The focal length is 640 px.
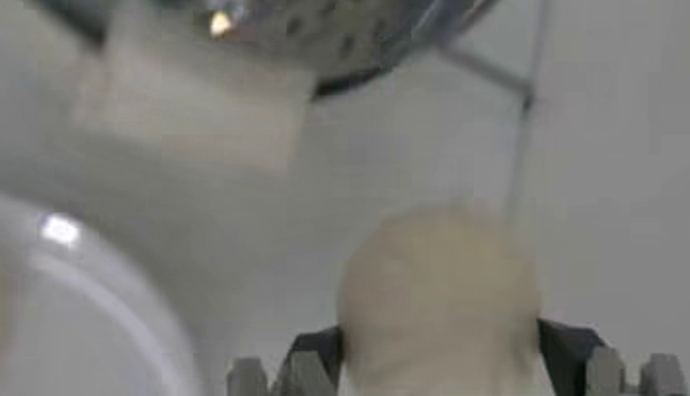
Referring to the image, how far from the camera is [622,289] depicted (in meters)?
0.552

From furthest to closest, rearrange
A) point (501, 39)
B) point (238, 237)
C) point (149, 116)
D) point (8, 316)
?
1. point (501, 39)
2. point (238, 237)
3. point (8, 316)
4. point (149, 116)

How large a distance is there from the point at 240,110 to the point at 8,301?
220mm

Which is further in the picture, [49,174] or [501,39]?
[501,39]

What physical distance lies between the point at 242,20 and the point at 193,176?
0.157 m

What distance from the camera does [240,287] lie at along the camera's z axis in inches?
18.55

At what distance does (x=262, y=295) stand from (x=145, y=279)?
0.092m

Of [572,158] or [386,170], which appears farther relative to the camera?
[572,158]

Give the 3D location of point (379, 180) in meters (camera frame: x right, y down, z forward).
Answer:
(0.029, -0.014, 0.529)

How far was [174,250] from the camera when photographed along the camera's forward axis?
45.3cm

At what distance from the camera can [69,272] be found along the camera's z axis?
0.406 metres

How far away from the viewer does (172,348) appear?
0.422 metres

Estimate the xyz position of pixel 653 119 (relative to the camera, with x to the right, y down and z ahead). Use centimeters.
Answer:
(28.1, -7.1, 55.5)

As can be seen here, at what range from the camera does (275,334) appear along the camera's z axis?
47.9 cm

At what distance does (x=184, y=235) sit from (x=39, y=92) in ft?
0.415

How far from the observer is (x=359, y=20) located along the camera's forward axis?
1.194ft

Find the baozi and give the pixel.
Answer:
[437,297]

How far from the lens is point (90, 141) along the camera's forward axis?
1.429 ft
